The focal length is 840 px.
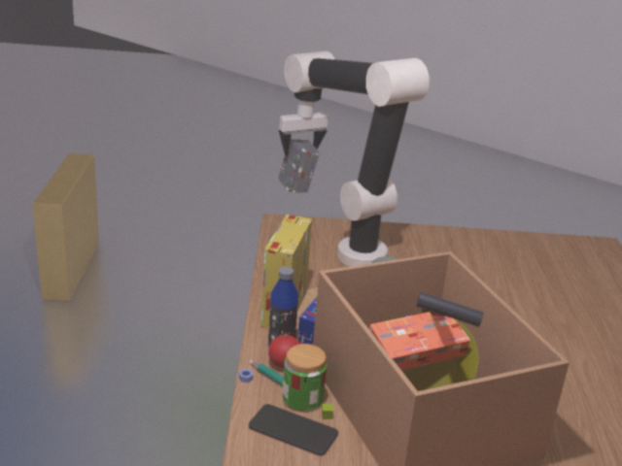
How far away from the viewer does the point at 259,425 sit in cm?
156.4

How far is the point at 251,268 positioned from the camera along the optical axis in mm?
3479

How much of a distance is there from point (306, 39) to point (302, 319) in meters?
3.841

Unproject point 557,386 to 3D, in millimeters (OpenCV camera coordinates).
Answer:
(428, 268, 1462)

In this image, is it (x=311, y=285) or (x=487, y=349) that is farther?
(x=311, y=285)

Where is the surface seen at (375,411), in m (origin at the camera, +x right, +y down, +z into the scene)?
(0.114, 0.315, 1.487)

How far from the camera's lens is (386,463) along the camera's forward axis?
4.828ft

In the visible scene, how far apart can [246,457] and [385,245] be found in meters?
0.824

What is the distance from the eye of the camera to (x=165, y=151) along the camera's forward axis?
14.738 ft

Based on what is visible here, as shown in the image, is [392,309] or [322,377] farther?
[392,309]

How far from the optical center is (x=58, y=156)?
4343 millimetres

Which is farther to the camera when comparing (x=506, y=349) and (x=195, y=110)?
(x=195, y=110)

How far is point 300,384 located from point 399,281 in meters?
0.316

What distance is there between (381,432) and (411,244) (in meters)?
0.852

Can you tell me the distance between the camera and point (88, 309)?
3.137 meters

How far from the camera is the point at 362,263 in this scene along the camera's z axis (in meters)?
2.099

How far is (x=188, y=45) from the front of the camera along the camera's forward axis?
5.961 metres
